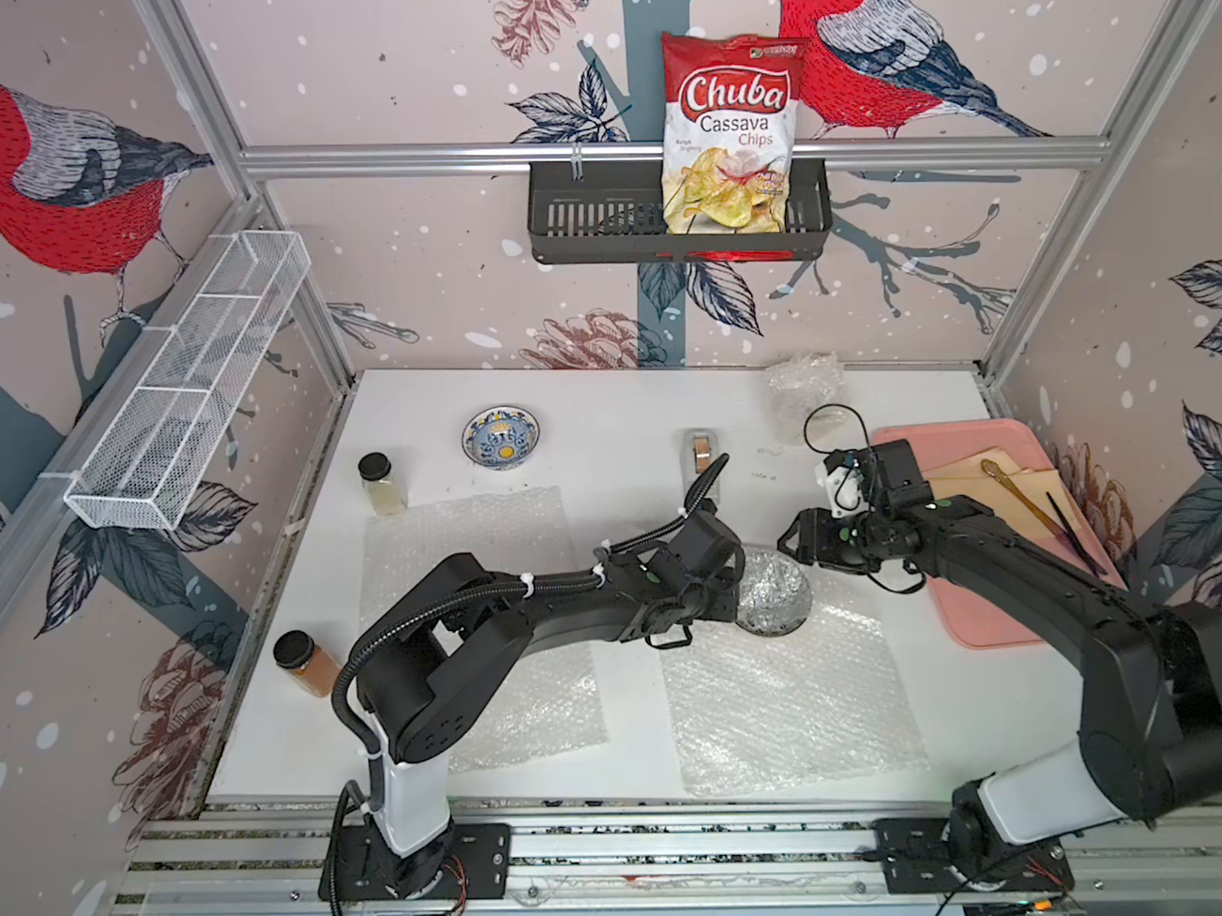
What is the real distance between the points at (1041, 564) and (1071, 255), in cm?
71.1
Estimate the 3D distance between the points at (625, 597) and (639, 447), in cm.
49.3
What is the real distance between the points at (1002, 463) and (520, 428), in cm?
77.2
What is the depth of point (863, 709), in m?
0.85
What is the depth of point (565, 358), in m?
1.26
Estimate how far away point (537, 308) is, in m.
1.18
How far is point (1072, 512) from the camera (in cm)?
102.3
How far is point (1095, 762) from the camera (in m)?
0.48
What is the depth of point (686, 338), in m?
1.23
